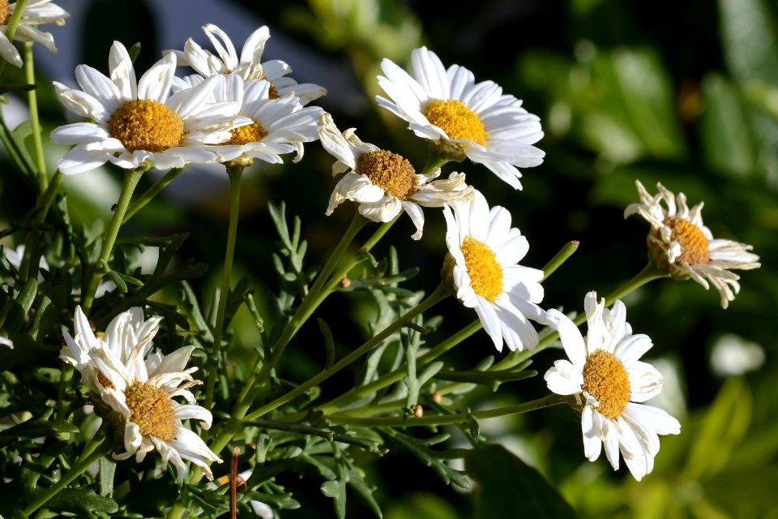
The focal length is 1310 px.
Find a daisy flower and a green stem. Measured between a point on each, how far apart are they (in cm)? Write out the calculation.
Daisy flower: pixel (140, 117), depth ≈ 25.1 cm
Green stem: pixel (224, 277), depth ≈ 27.9 cm
Gap across the image ≈ 3.3 cm
Depth gap = 27.9 − 25.1 = 2.8 cm
Total distance = √(gap across the image² + depth gap²) = √(3.3² + 2.8²) = 4.3 cm
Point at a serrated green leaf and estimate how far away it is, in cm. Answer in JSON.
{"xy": [428, 456], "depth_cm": 27.8}
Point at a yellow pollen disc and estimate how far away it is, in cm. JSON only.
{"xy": [146, 126], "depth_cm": 25.1}
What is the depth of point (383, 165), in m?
0.26
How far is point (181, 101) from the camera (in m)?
0.26
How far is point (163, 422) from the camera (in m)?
0.24
